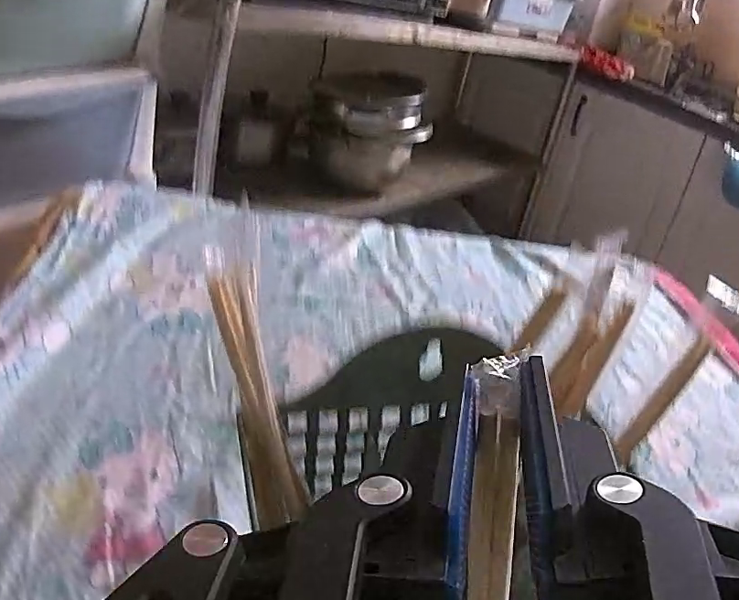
The z-distance from the camera to the dark basket at (344, 425) is 257 millimetres.
The depth of the spot at (69, 285) is 447 millimetres.
Measured from the camera, the farther of the spot at (597, 598) and the spot at (390, 75) is the spot at (390, 75).
The scene depth at the spot at (127, 317) is 446 millimetres.
